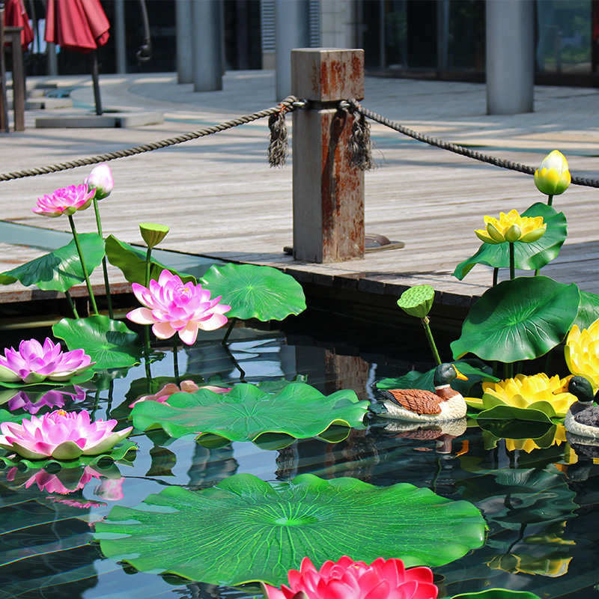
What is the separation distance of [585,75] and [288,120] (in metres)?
9.31

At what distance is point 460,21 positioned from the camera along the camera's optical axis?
119 feet

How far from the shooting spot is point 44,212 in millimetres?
6602

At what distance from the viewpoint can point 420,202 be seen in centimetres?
1155

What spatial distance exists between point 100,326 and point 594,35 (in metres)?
24.8

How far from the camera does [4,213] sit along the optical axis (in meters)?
11.3

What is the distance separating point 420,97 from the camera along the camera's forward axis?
103 feet

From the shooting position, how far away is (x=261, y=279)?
6.66 m

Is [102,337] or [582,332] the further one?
[102,337]

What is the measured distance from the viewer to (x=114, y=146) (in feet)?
60.4

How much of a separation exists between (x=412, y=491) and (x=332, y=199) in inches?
157

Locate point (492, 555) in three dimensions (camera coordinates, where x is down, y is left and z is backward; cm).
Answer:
(51, -38, -375)

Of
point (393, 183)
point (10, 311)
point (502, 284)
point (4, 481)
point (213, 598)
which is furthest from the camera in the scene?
point (393, 183)

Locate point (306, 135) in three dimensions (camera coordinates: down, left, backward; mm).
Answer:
(-692, -30, -8023)

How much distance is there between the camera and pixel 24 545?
12.9 ft

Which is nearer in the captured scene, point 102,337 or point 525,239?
point 525,239

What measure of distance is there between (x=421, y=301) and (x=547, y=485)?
873 millimetres

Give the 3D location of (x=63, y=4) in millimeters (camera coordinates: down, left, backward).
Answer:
(-3263, 2616, -21016)

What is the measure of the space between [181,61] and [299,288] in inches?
1487

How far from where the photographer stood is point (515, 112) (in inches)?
963

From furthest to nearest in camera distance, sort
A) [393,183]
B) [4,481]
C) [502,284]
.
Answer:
[393,183] → [502,284] → [4,481]

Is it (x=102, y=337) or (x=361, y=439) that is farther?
(x=102, y=337)

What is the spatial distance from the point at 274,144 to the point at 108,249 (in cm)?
121
